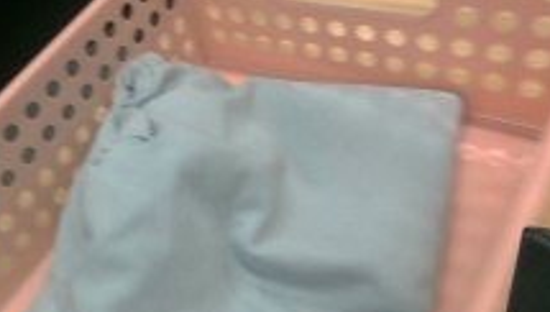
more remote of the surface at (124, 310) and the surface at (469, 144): The surface at (469, 144).
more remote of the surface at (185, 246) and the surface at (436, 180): The surface at (436, 180).
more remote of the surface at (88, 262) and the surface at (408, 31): The surface at (408, 31).
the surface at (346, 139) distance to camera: 26cm.
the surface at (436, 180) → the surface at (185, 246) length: 11cm.
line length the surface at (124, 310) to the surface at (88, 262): 2cm.
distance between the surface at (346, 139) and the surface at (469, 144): 6cm.
